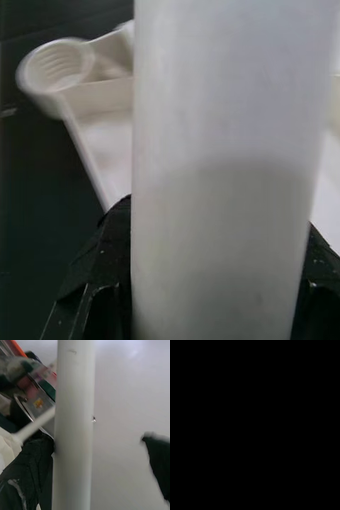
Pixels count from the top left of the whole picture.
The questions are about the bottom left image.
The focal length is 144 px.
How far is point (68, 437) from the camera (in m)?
0.094
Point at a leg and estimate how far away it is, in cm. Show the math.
Location: (74, 425)
Endpoints: (54, 424), (92, 425)
Size in the image = √((92 - 54)² + (425 - 424)²) = 38 px
Real size ≈ 2.7 cm
Distance = focal length · real size / size in the image = 144 · 2.7 / 38 = 10.2 cm
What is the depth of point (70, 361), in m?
0.091
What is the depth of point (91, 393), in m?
0.099
